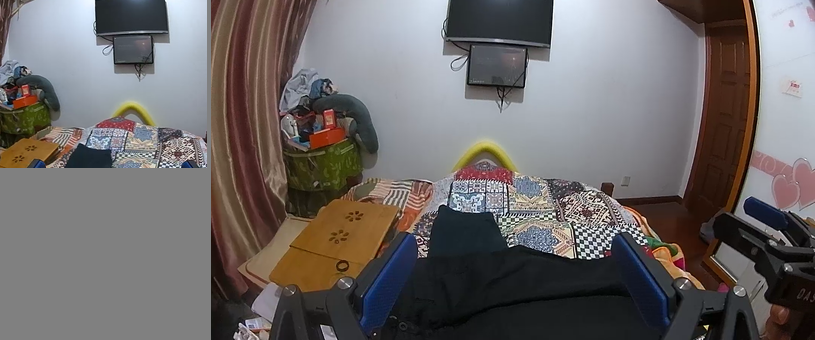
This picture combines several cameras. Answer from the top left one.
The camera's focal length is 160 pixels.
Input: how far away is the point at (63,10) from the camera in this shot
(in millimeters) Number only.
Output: 1813
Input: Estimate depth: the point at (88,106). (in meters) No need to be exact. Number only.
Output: 1.84
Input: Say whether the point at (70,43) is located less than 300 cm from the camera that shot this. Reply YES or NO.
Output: YES.
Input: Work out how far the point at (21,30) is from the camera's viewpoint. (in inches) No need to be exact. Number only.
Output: 79
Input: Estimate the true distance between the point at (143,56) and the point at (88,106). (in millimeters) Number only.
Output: 831
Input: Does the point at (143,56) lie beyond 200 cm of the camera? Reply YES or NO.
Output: NO.
